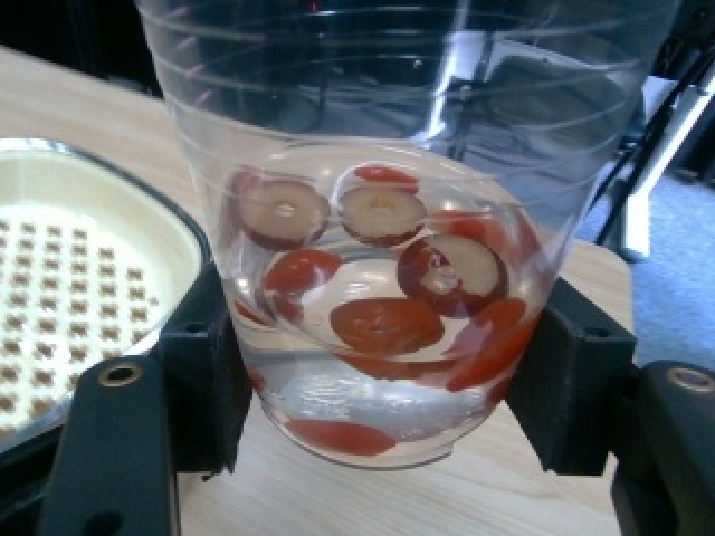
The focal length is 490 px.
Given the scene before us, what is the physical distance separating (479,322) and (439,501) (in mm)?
209

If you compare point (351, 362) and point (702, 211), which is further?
point (702, 211)

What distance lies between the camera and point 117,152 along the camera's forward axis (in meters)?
0.437

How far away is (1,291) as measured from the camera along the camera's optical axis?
0.565 ft

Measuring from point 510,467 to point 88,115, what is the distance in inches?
19.60

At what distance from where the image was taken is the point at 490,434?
0.282m

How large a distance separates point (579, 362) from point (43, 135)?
517mm

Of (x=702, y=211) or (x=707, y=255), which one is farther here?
(x=702, y=211)

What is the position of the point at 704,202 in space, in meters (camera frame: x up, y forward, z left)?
(0.233, 1.794, -1.221)

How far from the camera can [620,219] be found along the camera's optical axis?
1.603 m

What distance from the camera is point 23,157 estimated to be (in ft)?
0.653

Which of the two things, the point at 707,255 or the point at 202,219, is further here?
the point at 707,255

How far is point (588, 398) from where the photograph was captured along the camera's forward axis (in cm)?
7.6

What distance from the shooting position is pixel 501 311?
0.073 metres

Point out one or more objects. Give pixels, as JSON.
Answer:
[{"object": "clear plastic cup", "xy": [387, 224]}]

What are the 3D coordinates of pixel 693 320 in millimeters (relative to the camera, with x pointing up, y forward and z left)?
(-135, 1305, -861)

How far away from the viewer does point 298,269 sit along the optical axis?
66mm

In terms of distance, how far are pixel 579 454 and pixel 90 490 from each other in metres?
0.071
